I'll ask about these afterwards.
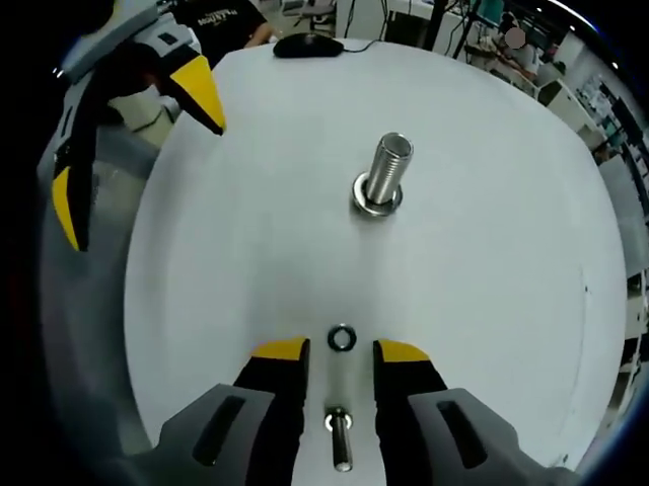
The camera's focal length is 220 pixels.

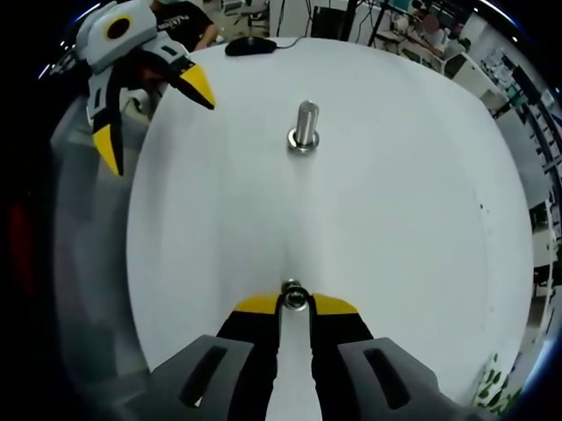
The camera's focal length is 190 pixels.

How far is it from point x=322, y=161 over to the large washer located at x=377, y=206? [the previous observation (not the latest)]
Around 65 millimeters
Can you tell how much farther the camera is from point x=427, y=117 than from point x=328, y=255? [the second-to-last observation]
Around 42 millimeters
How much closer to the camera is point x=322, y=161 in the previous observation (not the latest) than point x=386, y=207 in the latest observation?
30 millimeters
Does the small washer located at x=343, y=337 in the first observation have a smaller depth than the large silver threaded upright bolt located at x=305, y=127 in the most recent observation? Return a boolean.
True
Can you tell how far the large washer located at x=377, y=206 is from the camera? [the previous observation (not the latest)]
Around 141 millimeters
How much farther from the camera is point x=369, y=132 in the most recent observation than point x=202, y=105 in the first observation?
157 millimeters
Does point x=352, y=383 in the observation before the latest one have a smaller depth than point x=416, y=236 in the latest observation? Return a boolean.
True
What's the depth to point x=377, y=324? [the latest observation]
Around 165 millimeters
